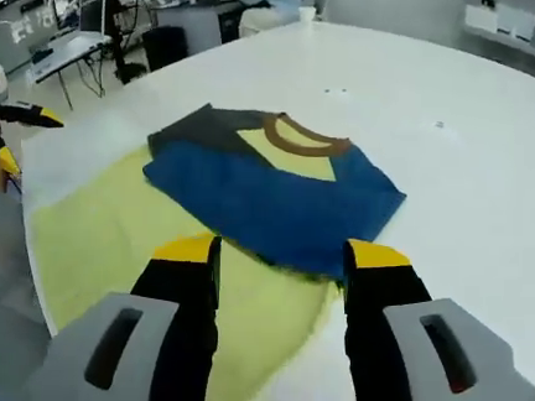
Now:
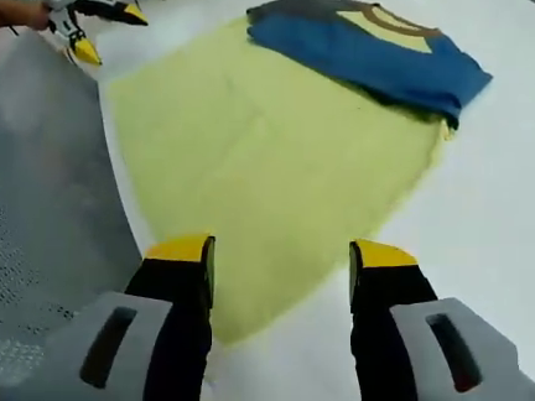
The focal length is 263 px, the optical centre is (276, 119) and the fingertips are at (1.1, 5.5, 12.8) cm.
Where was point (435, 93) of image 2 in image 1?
[327, 246]
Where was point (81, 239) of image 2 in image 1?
out of view
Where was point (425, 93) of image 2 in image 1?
[312, 251]
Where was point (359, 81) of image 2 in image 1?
[243, 239]
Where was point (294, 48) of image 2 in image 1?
[184, 194]
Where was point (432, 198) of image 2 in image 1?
[311, 364]
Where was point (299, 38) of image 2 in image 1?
[190, 180]
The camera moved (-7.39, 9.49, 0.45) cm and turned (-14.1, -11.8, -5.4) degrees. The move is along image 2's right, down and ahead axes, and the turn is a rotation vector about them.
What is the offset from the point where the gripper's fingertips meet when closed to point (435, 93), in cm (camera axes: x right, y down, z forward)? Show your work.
Same point in image 1: (327, 246)
Lens distortion: too large to triangulate
Depth ≈ 22.0 cm
Right of the camera ≈ 15.3 cm
Down from the camera ≈ -2.5 cm
From the fingertips = (right, down, depth) - fingertips = (15.3, -2.5, 22.0) - (1.1, 5.5, 12.8) = (14.2, -8.0, 9.2) cm
Between the fingers? no
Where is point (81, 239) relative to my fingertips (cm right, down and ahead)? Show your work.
Same point in image 1: out of view, so can't triangulate
Depth ≈ 13.6 cm
Right of the camera ≈ -14.2 cm
Down from the camera ≈ 8.7 cm
From the fingertips = (right, down, depth) - fingertips = (-14.2, 8.7, 13.6) - (1.1, 5.5, 12.8) = (-15.3, 3.2, 0.8) cm
Between the fingers? no
